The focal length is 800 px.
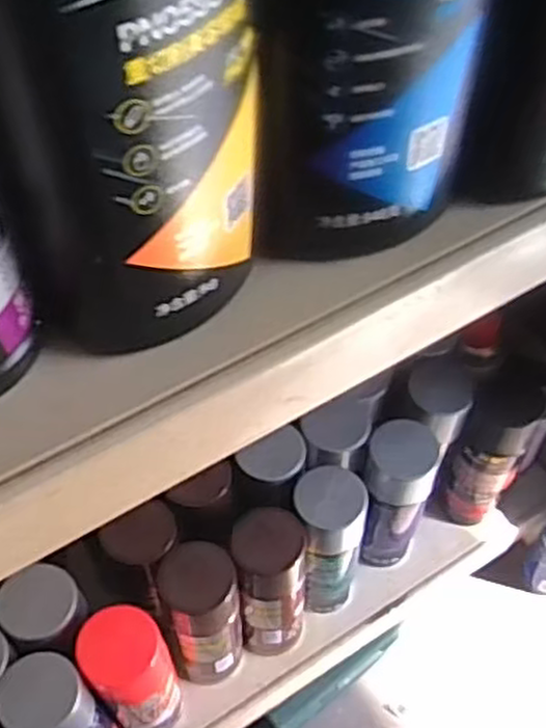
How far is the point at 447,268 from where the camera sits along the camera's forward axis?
35.5 centimetres

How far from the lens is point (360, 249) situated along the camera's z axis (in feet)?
1.160

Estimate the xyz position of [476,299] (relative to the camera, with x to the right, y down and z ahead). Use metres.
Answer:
(0.097, -0.030, 0.381)

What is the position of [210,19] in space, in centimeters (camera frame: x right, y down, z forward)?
(-1.8, -9.8, 24.1)

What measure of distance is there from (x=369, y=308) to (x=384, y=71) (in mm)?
94

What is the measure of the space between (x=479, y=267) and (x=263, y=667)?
536 mm

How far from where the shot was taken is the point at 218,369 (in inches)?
12.47

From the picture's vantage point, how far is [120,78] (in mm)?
234

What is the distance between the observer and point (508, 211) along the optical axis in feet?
1.204

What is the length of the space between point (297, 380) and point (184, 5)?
0.507ft

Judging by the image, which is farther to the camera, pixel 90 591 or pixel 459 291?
pixel 90 591

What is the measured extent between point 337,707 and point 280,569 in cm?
32.0

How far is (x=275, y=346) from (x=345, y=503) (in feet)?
1.194

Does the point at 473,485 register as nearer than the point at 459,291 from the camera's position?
No

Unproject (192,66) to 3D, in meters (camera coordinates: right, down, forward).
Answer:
(-0.024, -0.088, 0.248)

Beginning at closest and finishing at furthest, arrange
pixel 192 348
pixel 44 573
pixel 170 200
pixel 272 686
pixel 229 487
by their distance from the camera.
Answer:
pixel 170 200, pixel 192 348, pixel 44 573, pixel 229 487, pixel 272 686

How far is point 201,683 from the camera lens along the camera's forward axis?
740mm

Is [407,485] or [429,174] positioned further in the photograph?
[407,485]

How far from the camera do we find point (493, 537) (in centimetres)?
87.1

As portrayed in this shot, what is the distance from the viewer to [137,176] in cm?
25.8

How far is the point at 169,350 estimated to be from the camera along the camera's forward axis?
0.324 m

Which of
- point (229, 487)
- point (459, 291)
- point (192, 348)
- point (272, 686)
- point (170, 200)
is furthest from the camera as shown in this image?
point (272, 686)

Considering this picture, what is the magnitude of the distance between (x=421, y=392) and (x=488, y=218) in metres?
0.372
